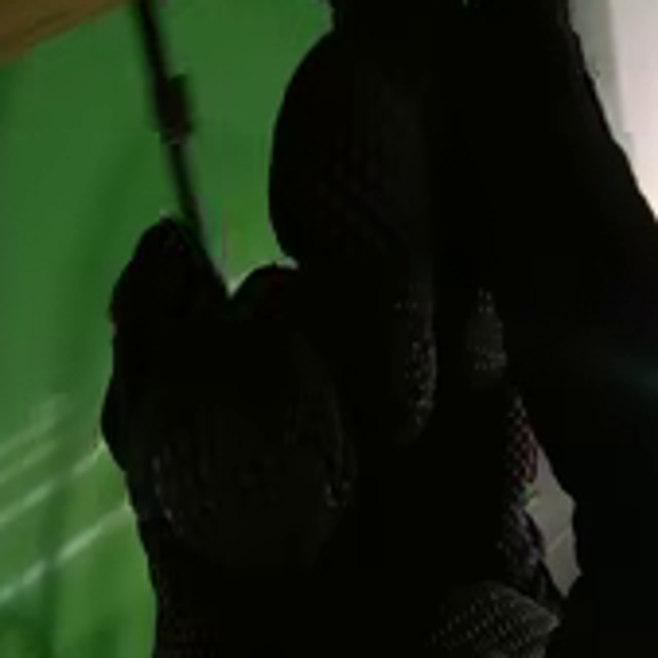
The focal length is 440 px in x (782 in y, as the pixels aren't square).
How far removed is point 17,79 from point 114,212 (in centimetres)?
27.7

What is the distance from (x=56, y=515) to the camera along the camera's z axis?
122.2 centimetres

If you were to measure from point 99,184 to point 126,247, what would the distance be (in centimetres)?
11.1

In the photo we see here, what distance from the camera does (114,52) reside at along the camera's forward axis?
45.86 inches

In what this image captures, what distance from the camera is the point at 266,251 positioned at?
1.316 m

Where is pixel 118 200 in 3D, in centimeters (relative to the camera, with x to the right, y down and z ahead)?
(-56.1, -19.4, 119.9)

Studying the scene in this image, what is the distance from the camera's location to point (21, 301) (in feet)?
3.811

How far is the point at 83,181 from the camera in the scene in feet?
3.846

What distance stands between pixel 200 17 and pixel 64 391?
2.221ft

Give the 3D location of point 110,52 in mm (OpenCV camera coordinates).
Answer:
(-567, -406, 1162)

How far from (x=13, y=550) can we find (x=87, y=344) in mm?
356

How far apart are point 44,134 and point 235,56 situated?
1.622ft

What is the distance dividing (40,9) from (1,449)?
43.36 inches

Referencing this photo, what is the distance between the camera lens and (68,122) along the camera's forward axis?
3.778ft

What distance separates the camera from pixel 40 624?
4.029 feet

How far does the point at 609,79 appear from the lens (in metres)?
2.311

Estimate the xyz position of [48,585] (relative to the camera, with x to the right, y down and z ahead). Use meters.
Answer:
(-0.758, 0.392, 1.229)

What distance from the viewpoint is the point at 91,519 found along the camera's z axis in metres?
1.249
